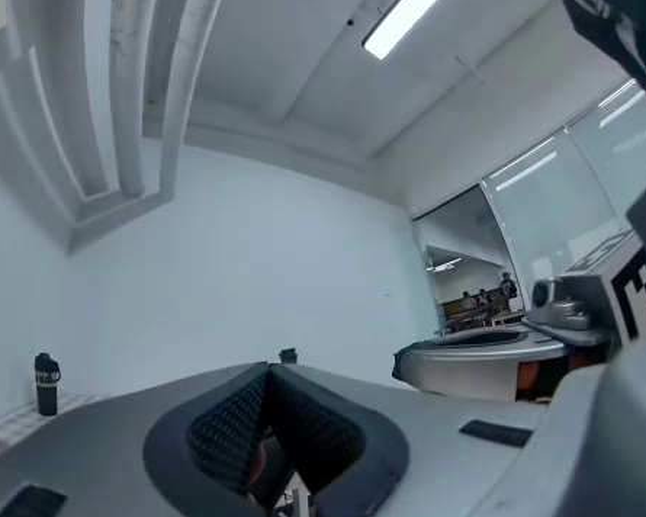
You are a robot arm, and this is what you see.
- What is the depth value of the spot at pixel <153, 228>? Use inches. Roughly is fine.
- Looks like 39in.
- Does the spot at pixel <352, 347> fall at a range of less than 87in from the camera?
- Yes
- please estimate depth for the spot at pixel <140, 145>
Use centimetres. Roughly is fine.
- 73cm or so.
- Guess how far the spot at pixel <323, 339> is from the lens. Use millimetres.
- Close to 1495mm.
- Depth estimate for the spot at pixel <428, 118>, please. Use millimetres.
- Close to 2531mm.
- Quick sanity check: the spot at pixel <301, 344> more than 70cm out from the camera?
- Yes
